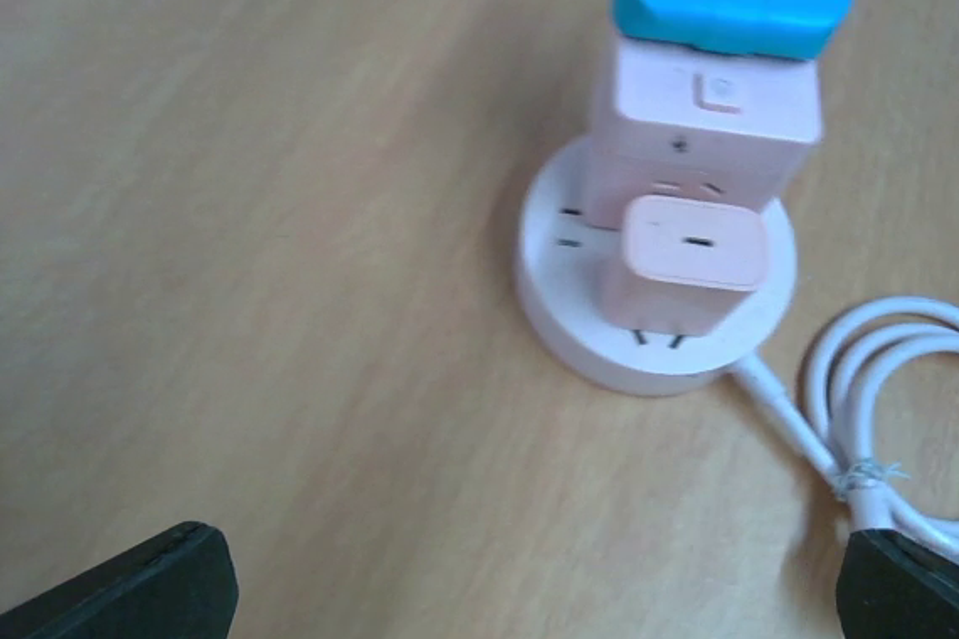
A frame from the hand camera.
Swiping the pink socket cube at (694, 125) toward the gripper: right or left, from the camera's view?
left
If the pink socket cube at (694, 125) were slid left in the camera's view with the gripper held still, would the two get closer?
yes
